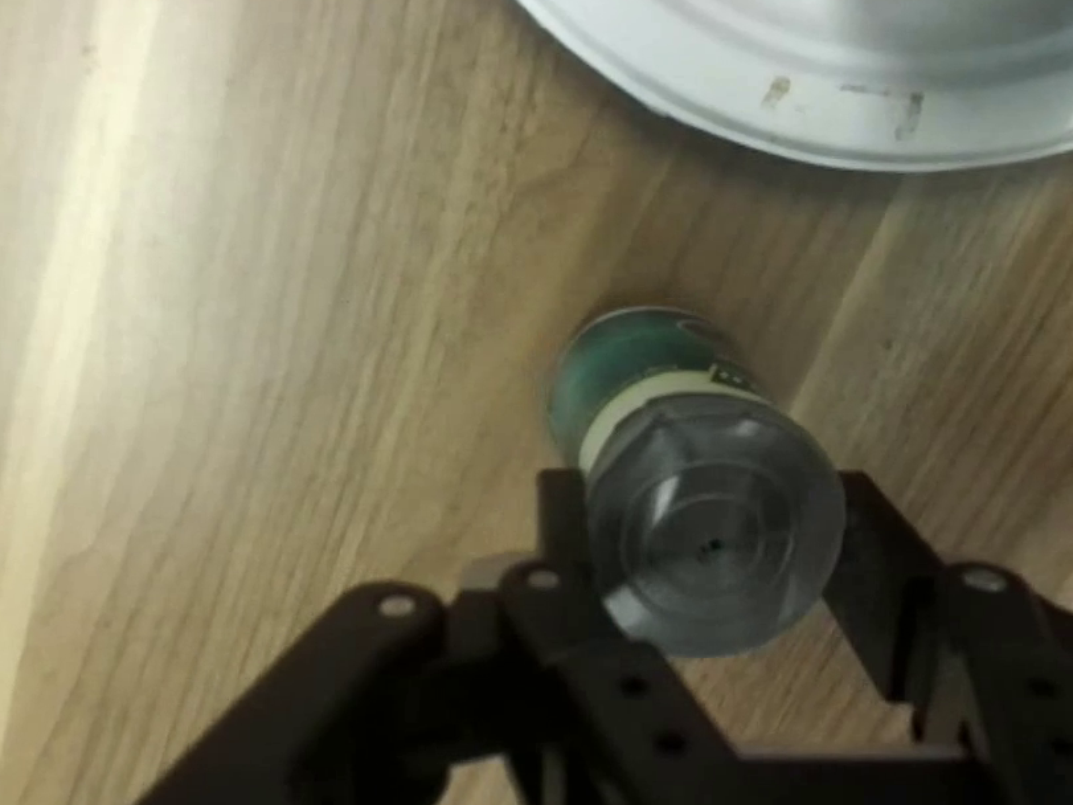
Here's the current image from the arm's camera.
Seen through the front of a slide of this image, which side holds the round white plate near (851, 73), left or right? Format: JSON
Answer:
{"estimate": "right"}
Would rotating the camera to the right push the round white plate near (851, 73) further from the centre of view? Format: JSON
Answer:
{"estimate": "no"}
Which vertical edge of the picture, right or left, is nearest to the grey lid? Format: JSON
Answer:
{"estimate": "right"}
